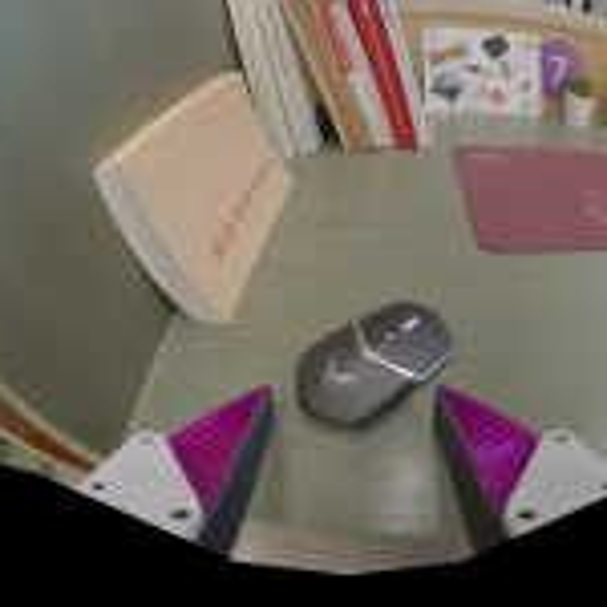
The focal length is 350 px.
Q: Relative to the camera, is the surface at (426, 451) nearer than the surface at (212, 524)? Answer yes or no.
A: No.
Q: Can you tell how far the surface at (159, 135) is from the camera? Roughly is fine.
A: 0.22 m.
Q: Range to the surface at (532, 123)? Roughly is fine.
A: 0.43 m.
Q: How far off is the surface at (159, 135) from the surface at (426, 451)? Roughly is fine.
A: 0.27 m.
